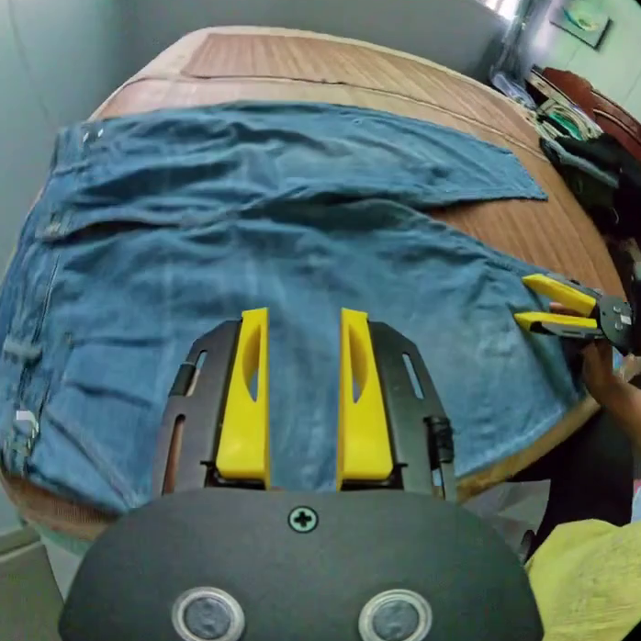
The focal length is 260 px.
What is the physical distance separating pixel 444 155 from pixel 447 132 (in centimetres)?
13.7

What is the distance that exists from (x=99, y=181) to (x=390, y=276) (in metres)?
0.360

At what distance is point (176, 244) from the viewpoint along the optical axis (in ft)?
0.741

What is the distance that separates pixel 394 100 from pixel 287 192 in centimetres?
51.6

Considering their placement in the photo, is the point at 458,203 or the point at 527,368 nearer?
the point at 527,368

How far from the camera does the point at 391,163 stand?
0.351 meters

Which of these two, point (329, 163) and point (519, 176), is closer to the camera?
point (329, 163)

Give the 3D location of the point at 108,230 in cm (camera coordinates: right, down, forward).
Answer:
(-20.9, -8.9, 19.5)

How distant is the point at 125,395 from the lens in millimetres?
156

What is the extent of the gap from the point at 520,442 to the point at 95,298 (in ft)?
1.516

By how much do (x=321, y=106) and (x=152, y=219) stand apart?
379 mm

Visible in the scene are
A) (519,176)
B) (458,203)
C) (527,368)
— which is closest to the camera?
(527,368)

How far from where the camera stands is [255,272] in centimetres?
23.9

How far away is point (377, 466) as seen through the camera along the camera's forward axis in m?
0.063

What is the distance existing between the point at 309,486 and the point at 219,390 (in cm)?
15.2

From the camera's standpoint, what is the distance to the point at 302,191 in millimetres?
262

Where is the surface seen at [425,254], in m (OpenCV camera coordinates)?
(0.127, -0.078, 0.294)

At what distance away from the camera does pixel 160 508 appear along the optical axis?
43mm

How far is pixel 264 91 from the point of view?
38.7 cm

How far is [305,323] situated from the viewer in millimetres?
231

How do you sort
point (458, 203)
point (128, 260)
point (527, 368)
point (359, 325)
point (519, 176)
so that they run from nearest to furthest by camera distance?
point (359, 325)
point (128, 260)
point (527, 368)
point (458, 203)
point (519, 176)

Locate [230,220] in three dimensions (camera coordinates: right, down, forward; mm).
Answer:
(-92, -103, 247)

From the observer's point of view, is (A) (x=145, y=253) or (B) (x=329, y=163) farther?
(B) (x=329, y=163)
